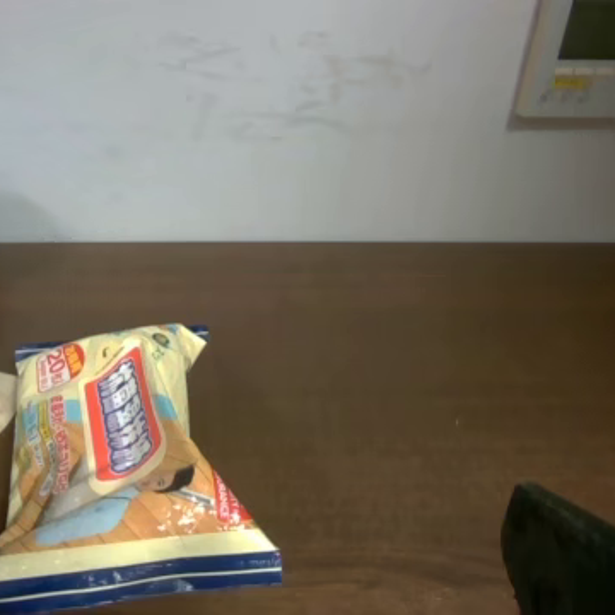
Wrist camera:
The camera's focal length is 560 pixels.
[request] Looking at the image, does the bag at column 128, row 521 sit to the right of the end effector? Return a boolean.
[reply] false
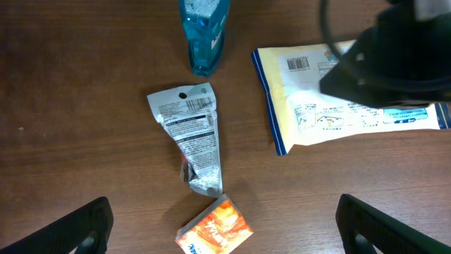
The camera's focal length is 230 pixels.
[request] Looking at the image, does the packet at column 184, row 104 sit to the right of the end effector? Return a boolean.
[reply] false
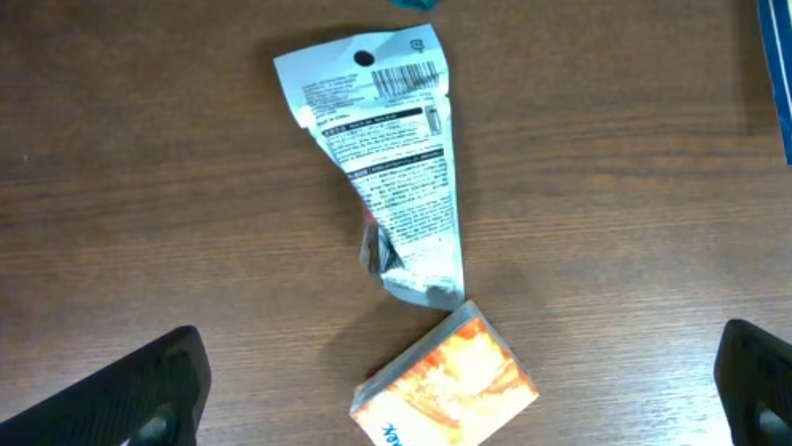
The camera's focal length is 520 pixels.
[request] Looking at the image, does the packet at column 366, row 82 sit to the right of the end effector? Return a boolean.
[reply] false
